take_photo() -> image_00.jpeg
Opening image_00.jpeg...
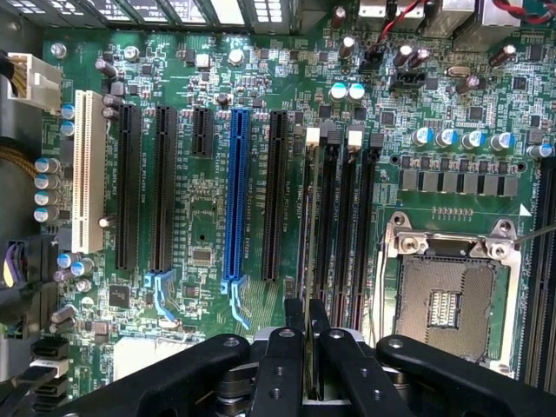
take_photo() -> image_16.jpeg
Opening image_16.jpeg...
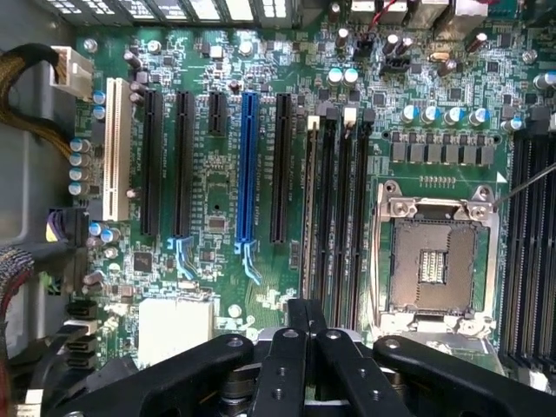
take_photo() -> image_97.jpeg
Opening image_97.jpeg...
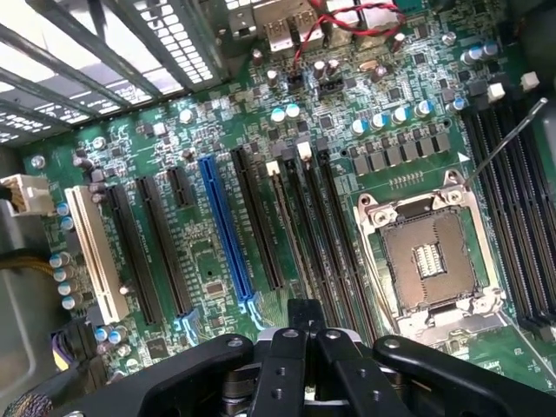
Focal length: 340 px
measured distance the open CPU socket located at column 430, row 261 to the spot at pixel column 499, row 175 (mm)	67
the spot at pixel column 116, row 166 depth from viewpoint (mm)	217
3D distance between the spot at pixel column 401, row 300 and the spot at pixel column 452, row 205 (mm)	67
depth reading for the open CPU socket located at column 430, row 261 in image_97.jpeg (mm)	214
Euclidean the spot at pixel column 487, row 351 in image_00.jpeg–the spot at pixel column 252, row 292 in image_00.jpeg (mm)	133
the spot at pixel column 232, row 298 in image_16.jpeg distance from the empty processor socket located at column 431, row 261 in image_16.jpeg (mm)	126
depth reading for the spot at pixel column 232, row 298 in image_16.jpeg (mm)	219
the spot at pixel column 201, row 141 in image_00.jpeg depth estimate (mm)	183
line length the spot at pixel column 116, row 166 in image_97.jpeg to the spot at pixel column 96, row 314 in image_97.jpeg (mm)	95
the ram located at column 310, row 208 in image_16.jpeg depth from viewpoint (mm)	211
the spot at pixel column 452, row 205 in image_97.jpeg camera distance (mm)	211
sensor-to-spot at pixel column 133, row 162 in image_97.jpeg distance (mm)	217
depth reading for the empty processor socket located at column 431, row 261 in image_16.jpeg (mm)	209
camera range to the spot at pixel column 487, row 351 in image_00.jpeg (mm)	185
